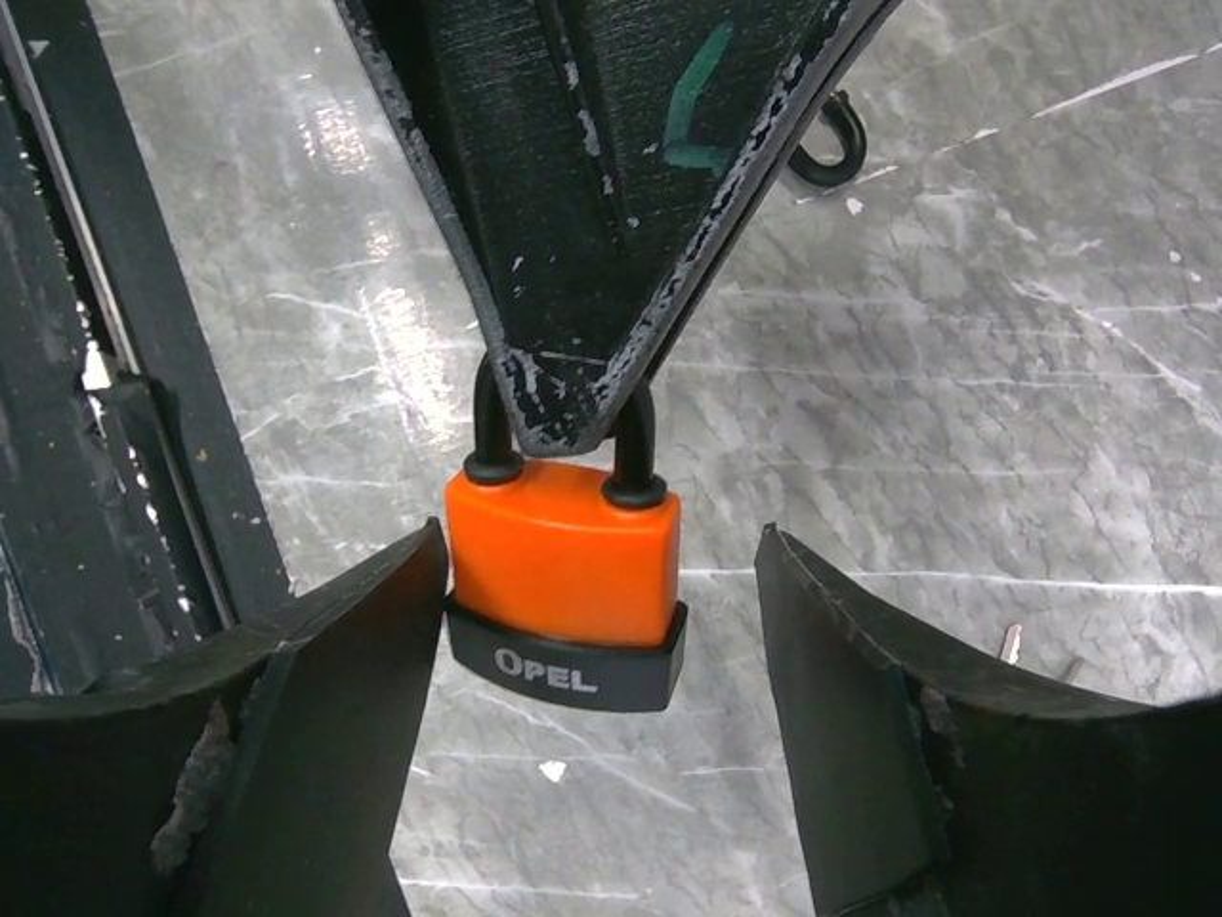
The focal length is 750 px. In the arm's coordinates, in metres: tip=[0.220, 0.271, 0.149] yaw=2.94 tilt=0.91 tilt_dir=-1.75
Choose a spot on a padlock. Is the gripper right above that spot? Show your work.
Padlock: at (566, 610)
Going straight down, the gripper lands at: (598, 547)
Offset right in the picture ≈ -0.004 m
Offset up in the picture ≈ -0.009 m
Picture right, in the arm's axes = (cos(yaw), sin(yaw)) = (cos(2.94), sin(2.94)) = (-0.980, 0.200)
Picture up, in the arm's axes = (-sin(yaw), cos(yaw)) = (-0.200, -0.980)
Move = offset right × picture right + offset up × picture up = -0.004 × (-0.980, 0.200) + (-0.009) × (-0.200, -0.980) = (0.006, 0.008) m
Target = tip + move = (0.220, 0.271) + (0.006, 0.008) = (0.226, 0.279) m
Distance to move = √(0.006² + 0.008²) = 0.010 m
Lined up (within 0.02 m)? 0.010 < 0.02, so yes
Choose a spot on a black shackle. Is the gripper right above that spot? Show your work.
Black shackle: at (634, 488)
Going straight down, the gripper lands at: (598, 547)
Offset right in the picture ≈ 0.008 m
Offset up in the picture ≈ 0.012 m
Picture right, in the arm's axes = (cos(yaw), sin(yaw)) = (cos(2.94), sin(2.94)) = (-0.980, 0.200)
Picture up, in the arm's axes = (-sin(yaw), cos(yaw)) = (-0.200, -0.980)
Move = offset right × picture right + offset up × picture up = 0.008 × (-0.980, 0.200) + 0.012 × (-0.200, -0.980) = (-0.010, -0.010) m
Target = tip + move = (0.220, 0.271) + (-0.010, -0.010) = (0.210, 0.261) m
Distance to move = √((-0.010)² + (-0.010)²) = 0.014 m
Lined up (within 0.02 m)? 0.014 < 0.02, so yes
